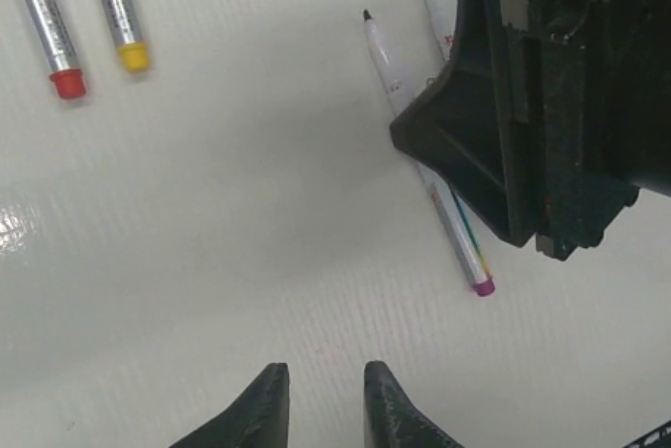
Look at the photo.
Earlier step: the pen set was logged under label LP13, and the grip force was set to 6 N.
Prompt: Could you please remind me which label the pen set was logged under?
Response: The pen set was logged under label LP13.

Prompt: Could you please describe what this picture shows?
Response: Several pens with coloured ends lie on a pale surface, with a dark mechanical part over some of them at the upper right and two dark gripper fingers at the bottom edge.

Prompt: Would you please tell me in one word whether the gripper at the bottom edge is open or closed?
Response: Open

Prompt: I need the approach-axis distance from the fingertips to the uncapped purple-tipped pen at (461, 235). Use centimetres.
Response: Approximately 10.2 cm.

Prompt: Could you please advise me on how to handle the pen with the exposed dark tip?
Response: Grip it gently around the middle of its barrel and keep the exposed tip from touching anything.

